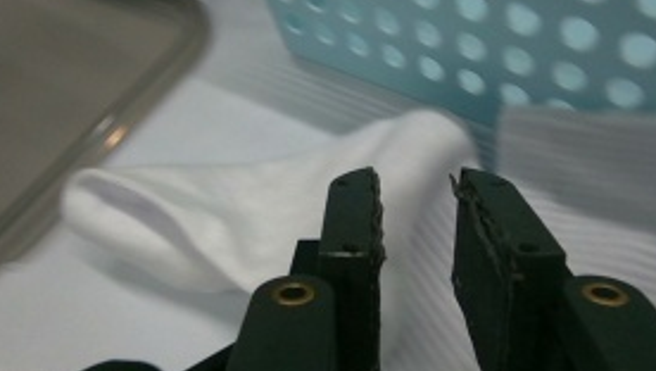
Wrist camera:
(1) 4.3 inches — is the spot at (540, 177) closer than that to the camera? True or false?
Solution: false
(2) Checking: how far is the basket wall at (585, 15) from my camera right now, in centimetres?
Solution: around 11.9 centimetres
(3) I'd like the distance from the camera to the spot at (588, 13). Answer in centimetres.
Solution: around 11.8 centimetres
